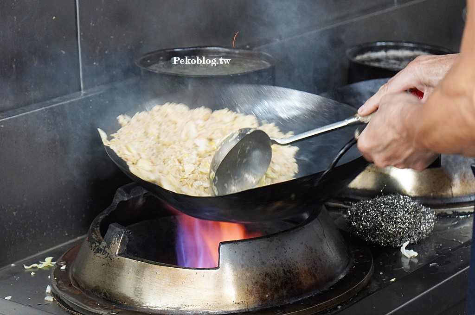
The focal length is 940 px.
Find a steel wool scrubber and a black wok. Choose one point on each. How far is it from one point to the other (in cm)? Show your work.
Steel wool scrubber: pixel (390, 220), depth ≈ 144.2 cm
Black wok: pixel (287, 119), depth ≈ 147.2 cm
Difference across the image ≈ 22.1 cm
Depth difference = 147.2 - 144.2 = 3.0 cm
Total distance = sqrt(difference across the image^2 + depth difference^2) = sqrt(22.1^2 + 3.0^2) = 22.3 cm
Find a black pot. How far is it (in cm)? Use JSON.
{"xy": [203, 72], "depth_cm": 153.3}
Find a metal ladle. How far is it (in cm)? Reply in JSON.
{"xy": [255, 156], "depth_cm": 131.0}
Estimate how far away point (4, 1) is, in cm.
136.9
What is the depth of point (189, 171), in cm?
131.0
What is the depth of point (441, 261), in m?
1.417
